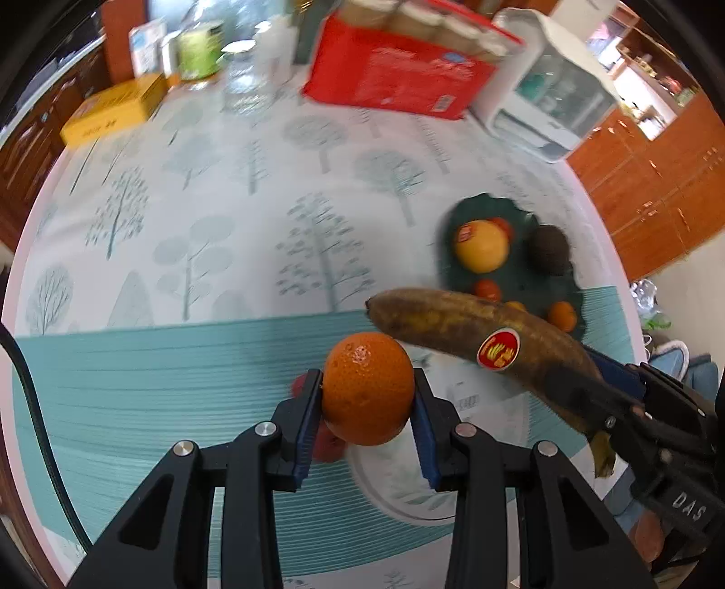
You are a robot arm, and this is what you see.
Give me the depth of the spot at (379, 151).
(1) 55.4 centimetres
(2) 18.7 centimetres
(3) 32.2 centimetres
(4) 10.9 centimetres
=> 3
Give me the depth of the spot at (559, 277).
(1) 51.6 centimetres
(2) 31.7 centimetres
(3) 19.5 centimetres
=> 2
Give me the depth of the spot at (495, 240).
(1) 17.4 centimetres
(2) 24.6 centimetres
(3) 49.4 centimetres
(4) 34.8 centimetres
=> 2
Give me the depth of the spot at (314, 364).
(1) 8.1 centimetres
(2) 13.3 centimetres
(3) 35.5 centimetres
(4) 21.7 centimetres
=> 4
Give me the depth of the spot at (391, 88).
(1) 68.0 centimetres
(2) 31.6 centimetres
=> 2
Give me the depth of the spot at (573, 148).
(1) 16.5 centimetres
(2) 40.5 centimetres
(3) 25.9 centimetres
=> 2
